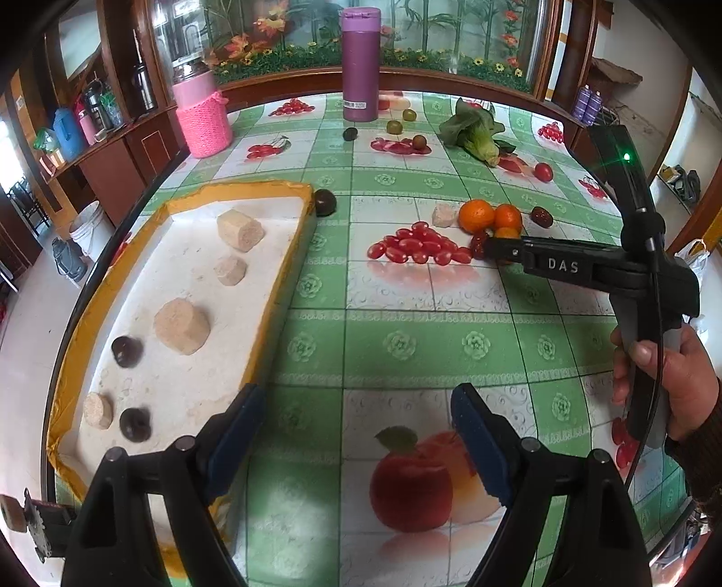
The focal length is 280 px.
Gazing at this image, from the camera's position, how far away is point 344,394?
170mm

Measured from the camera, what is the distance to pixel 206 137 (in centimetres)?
32.2

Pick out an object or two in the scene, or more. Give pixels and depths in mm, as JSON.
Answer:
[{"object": "yellow-rimmed tray", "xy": [275, 289], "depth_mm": 159}]

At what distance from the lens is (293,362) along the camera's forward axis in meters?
0.182

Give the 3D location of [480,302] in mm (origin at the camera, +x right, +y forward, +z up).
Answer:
(100, 208, 7)

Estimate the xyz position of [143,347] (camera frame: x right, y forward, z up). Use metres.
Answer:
(-0.181, 0.184, -0.030)

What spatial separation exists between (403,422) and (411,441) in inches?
0.51

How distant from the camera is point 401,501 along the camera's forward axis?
135mm

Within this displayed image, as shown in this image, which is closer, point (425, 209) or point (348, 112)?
point (425, 209)

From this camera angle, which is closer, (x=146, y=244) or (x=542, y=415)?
(x=542, y=415)

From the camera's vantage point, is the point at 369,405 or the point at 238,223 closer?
the point at 369,405

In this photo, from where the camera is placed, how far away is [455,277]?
22.0cm

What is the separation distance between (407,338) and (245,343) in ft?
0.380

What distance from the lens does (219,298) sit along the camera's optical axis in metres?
0.208

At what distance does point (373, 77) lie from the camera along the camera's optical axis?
0.332 meters

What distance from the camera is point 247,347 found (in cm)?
18.6

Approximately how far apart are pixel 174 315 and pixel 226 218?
0.098 meters

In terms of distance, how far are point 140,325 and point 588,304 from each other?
0.431 m
